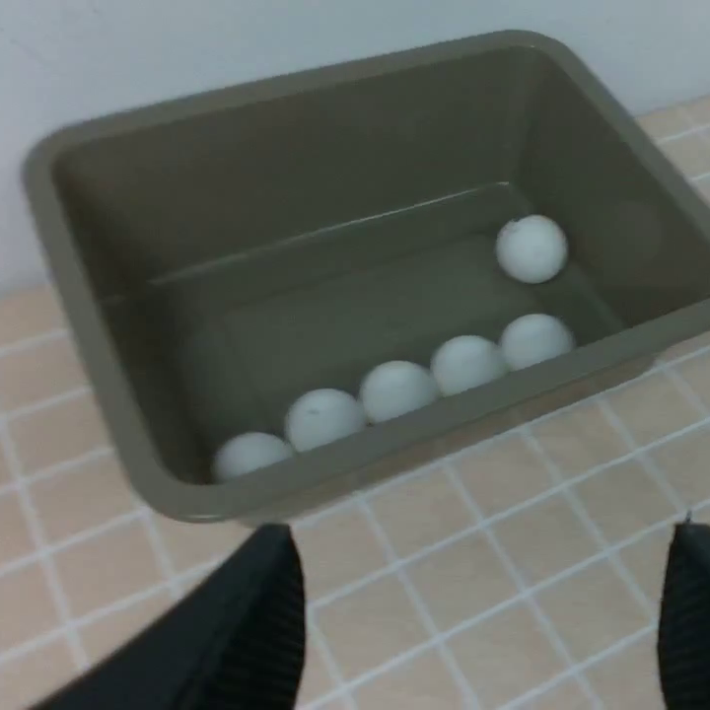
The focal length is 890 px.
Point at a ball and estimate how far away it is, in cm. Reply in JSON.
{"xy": [529, 240], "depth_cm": 51.3}
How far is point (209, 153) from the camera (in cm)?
46.1
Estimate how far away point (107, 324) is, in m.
0.394
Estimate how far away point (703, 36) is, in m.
0.597
